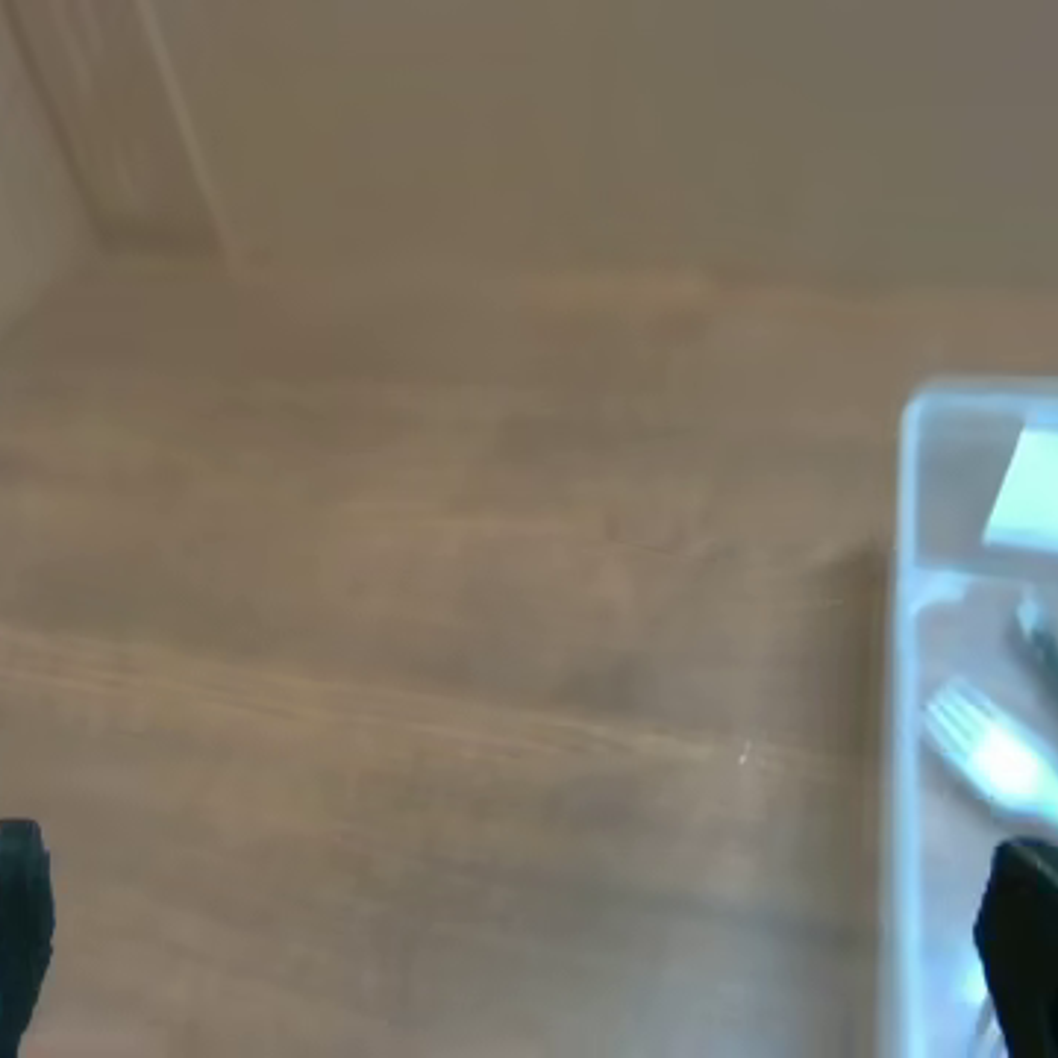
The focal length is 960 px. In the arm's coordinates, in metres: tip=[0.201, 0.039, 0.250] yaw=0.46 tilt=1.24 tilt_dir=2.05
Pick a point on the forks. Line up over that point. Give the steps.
Forks: pixel (1021, 768)
Going straight down, the gripper lands: below the image
Gap right in the image ≈ 0.184 m
Gap up in the image ≈ 0.157 m
Image right, in the arm's axes = (cos(yaw), sin(yaw)) = (cos(0.46), sin(0.46)) = (0.896, 0.444)
Image up, in the arm's axes = (-sin(yaw), cos(yaw)) = (-0.444, 0.896)
Move = gap right * image right + gap up * image up = 0.184 * (0.896, 0.444) + 0.157 * (-0.444, 0.896) = (0.095, 0.222) m
Goal = tip + move = (0.201, 0.039) + (0.095, 0.222) = (0.296, 0.261) m
Distance to move = sqrt(0.095^2 + 0.222^2) = 0.241 m
Lined up before moving (within 0.02 m)? 0.241 >= 0.02, so no
